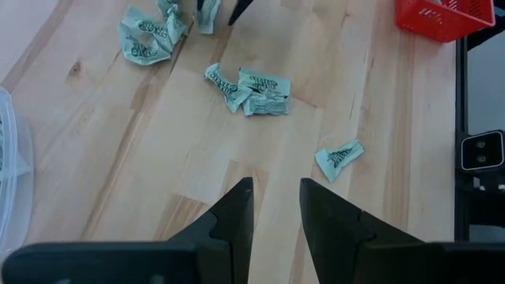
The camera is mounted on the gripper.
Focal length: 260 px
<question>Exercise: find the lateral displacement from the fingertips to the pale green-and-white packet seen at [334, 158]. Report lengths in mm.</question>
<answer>76 millimetres to the right or so.</answer>
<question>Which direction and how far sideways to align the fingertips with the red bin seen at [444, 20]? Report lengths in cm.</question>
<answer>My estimate is 24.0 centimetres to the right.</answer>
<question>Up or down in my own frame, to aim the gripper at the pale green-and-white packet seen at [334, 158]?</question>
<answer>Move down.</answer>
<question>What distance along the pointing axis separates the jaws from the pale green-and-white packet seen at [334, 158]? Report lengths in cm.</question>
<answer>It's 16.1 centimetres.</answer>
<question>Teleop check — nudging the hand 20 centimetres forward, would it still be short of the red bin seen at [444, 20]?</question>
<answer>Yep</answer>
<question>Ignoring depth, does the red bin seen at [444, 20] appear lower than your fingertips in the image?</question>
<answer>Nope.</answer>
